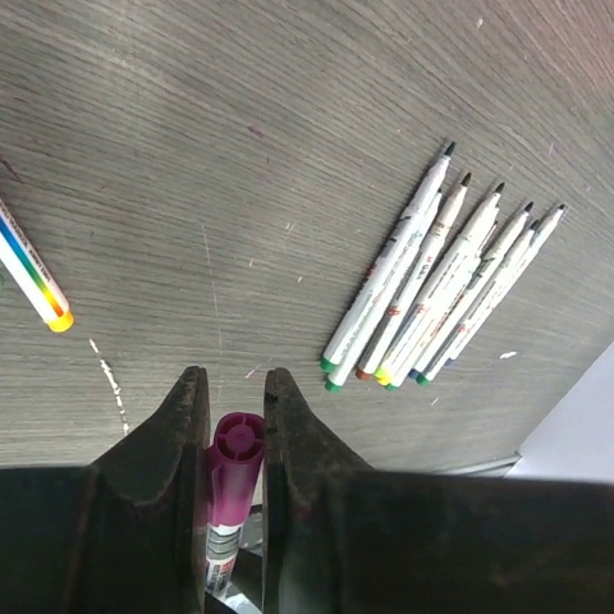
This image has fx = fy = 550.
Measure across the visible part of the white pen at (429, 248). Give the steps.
Real size ≈ 13.2 cm
Edges: (362, 378), (469, 174)
Size in the image = √((469 − 362)² + (378 − 174)²) = 230 px
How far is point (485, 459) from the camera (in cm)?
67.3
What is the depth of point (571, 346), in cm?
58.0
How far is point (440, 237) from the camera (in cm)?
29.3
